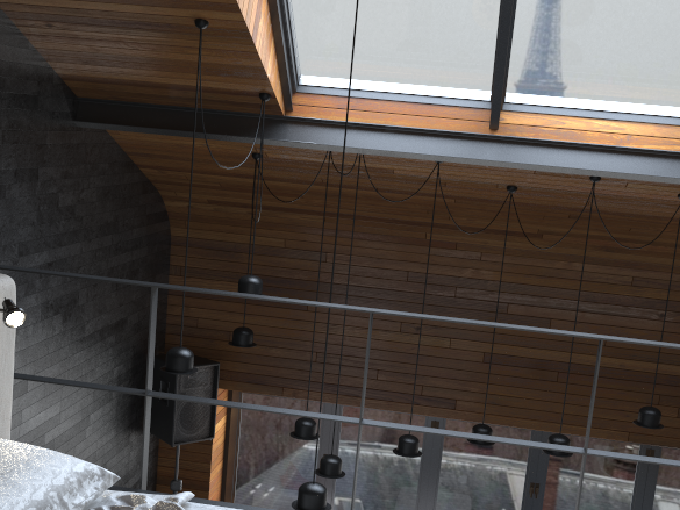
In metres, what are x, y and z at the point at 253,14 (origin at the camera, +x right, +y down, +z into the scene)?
(-0.46, -1.27, 5.56)

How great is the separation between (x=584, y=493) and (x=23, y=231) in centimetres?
563

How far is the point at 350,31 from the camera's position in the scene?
6.26 metres

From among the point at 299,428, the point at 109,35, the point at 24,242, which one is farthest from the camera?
the point at 299,428

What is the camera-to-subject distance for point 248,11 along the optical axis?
17.8ft

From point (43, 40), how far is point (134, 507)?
4094mm

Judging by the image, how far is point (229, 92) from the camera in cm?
635

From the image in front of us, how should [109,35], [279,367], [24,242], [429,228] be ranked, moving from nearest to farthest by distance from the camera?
[109,35]
[24,242]
[429,228]
[279,367]

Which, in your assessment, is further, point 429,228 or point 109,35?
point 429,228

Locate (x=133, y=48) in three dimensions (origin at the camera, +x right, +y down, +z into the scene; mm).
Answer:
(-1173, -1169, 5918)

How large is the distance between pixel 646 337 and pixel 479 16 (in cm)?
372

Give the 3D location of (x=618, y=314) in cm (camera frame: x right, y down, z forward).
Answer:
(232, 49, 857)

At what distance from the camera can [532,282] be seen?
340 inches

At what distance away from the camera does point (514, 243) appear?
842cm

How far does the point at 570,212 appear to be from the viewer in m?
7.63

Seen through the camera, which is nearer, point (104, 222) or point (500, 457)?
point (104, 222)

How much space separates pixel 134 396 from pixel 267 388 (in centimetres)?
123

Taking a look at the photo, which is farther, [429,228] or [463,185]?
[429,228]

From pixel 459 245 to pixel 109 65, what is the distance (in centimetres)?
350

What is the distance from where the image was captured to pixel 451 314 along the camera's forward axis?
8.78m

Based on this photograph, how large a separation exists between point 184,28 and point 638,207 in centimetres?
352

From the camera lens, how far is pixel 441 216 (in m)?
8.19

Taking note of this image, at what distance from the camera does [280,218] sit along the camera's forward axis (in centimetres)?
869
